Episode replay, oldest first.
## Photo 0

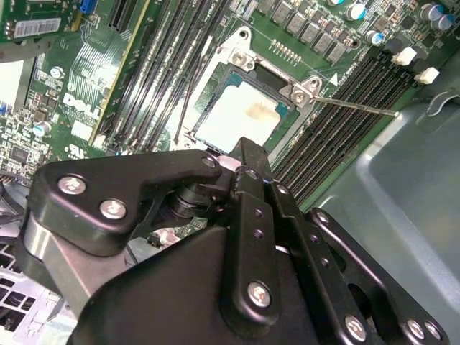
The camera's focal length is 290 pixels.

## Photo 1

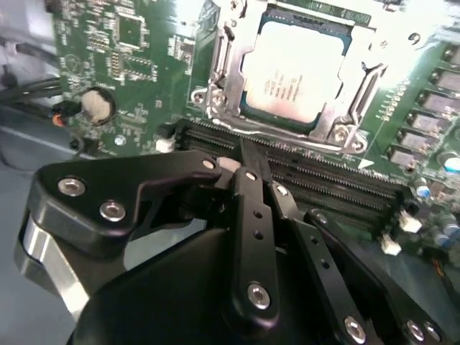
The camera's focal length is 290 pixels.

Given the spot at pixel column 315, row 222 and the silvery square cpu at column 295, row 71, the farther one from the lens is the silvery square cpu at column 295, row 71.
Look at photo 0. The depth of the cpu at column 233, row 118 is 19.5cm.
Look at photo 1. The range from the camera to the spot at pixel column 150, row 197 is 8.9cm.
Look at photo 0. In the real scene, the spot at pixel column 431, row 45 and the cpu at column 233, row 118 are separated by 13.3cm, point to point.
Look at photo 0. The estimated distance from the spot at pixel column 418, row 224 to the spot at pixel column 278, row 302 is 12.9cm.
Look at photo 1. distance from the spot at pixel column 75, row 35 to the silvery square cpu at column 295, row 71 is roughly 13.3cm
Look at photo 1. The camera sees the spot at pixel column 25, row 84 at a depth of 21.1cm.
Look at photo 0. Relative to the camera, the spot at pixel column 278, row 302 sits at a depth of 6.3cm.
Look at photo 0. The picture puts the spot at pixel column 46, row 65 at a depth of 18.7cm.
